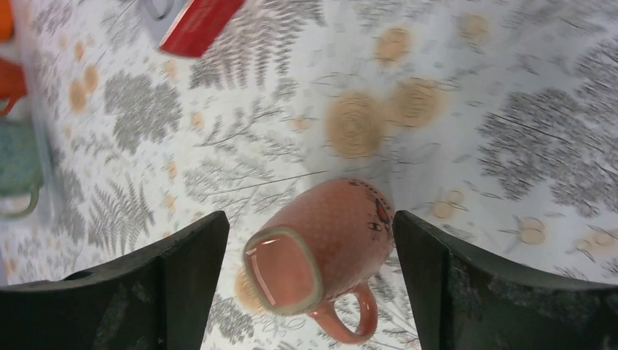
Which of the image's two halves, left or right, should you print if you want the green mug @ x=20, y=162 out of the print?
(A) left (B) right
(B)
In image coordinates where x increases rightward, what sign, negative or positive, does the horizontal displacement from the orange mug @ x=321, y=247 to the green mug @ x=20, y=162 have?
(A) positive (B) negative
(B)
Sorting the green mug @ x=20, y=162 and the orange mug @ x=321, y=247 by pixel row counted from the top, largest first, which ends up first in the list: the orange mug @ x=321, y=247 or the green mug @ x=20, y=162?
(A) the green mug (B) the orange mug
(B)
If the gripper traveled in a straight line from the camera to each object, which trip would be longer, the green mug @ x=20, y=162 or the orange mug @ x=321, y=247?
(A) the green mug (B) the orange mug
(A)
